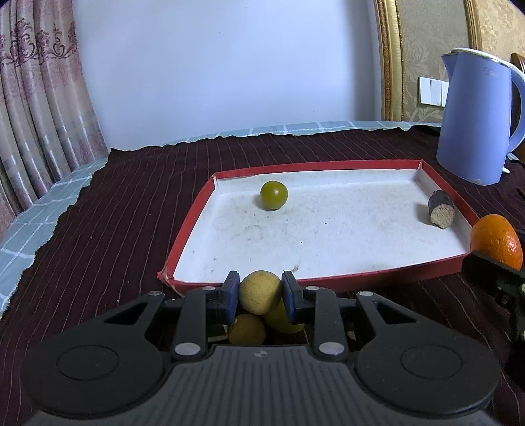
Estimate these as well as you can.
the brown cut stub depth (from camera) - 219 mm
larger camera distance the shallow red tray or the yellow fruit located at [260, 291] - the shallow red tray
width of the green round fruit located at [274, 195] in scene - 34 mm
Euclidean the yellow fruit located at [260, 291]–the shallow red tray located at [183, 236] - 137 mm
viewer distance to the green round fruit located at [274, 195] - 288 mm
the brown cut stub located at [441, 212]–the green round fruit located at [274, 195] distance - 199 mm
